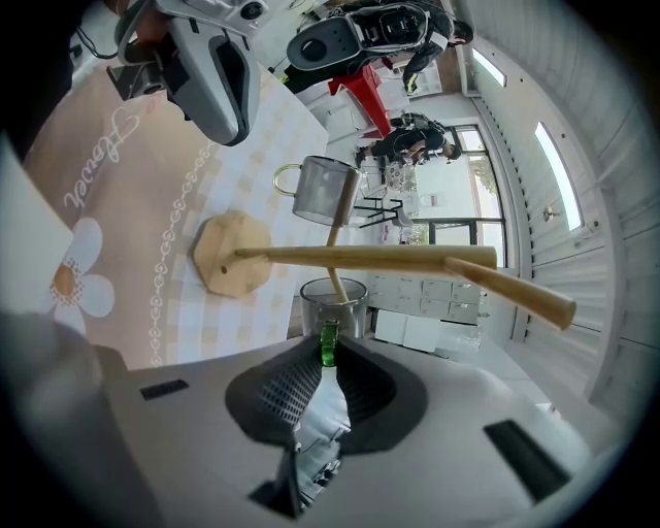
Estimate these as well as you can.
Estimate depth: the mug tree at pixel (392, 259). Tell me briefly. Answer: Depth: 0.102m.
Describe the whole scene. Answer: A wrist or gripper camera looks sideways at a wooden stand with pegs and glass cups, on a table with a checked and floral covering. Another gripper is at the top of the view. Behind is a bright room with people, windows, cabinets and ceiling lights.
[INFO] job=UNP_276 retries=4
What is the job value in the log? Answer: The job value is UNP_276.
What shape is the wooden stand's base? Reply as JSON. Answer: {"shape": "octagon"}
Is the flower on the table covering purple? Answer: No, it's white.
